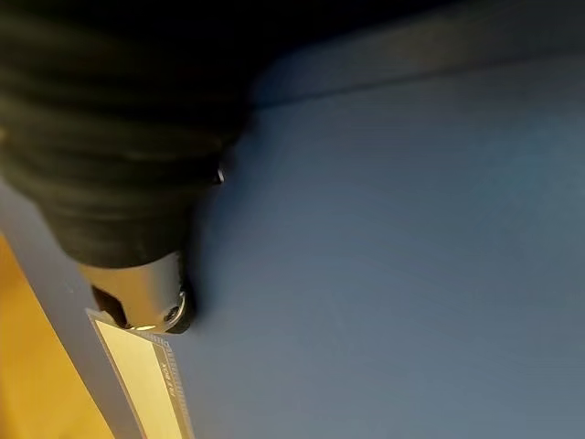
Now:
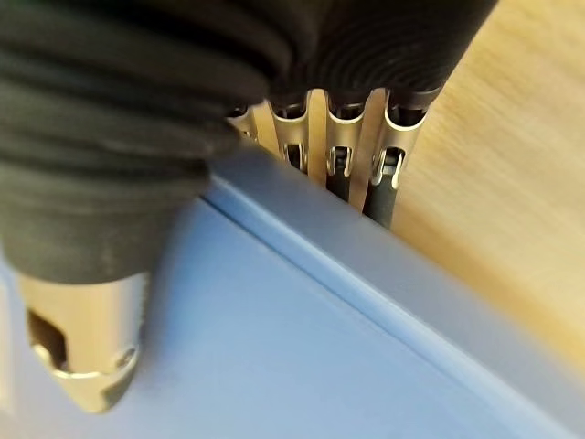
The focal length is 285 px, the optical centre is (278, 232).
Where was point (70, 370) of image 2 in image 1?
moved
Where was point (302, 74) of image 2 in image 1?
moved
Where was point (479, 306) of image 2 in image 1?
out of view
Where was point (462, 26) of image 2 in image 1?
out of view
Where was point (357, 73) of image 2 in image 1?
moved
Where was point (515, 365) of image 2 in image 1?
out of view
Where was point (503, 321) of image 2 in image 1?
out of view
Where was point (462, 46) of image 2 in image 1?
out of view
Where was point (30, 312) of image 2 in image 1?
on the gripper
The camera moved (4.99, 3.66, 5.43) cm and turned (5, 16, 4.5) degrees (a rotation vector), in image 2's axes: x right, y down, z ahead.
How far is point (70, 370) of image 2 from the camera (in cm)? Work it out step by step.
Same point in image 1: it moved, so can't triangulate
Estimated depth ~ 9.8 cm
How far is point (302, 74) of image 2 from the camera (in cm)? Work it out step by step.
Same point in image 1: it moved, so can't triangulate
Estimated depth ~ 7.5 cm
